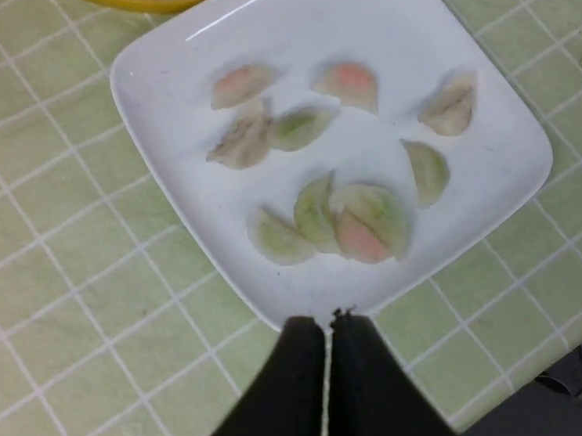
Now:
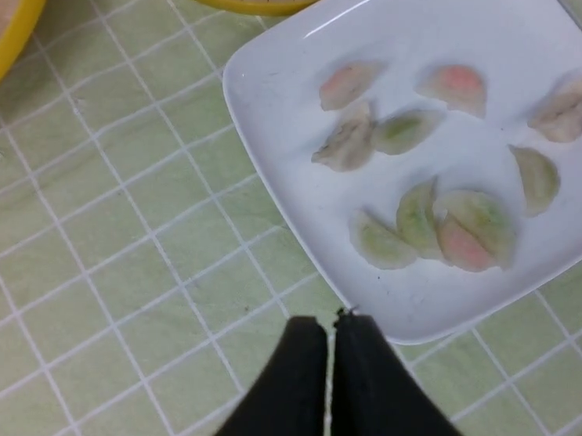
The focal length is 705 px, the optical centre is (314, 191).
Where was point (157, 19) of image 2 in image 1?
[41, 17]
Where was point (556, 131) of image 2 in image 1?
[444, 125]
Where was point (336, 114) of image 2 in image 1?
[230, 112]
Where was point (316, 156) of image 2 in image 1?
[211, 155]
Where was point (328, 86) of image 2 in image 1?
[222, 84]
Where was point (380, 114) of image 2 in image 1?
[275, 111]
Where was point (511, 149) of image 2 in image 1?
[403, 143]
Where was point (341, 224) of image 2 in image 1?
[238, 222]
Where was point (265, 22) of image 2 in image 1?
[154, 19]
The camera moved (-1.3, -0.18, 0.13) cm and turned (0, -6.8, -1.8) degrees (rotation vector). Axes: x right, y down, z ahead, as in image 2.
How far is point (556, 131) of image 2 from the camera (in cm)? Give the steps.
Same point in image 1: (444, 125)
Lens distortion: small
Corrected for the turn = (444, 125) rotated by (0, 6.8, 1.8) degrees = (535, 129)
Shift in x = 535 − 556 = -21 px
Pixels from centre = 535 − 314 = 221 px
Depth = (focal length × move right − pixels from centre × move ahead) ÷ shift = (705 × (-1.3) − 221 × 0.13) ÷ (-21) = (-916.5 − 28.73) ÷ (-21) = -945.23 ÷ (-21) = 45.0 cm
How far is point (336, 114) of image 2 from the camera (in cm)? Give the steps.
Same point in image 1: (230, 112)
Lens distortion: small
Corrected for the turn = (230, 112) rotated by (0, 6.8, 1.8) degrees = (317, 111)
Shift in x = 317 − 336 = -19 px
Pixels from centre = 317 − 314 = 3 px
Depth = (focal length × move right − pixels from centre × move ahead) ÷ shift = (705 × (-1.3) − 3 × 0.13) ÷ (-19) = (-916.5 − 0.39) ÷ (-19) = -916.89 ÷ (-19) = 48.3 cm
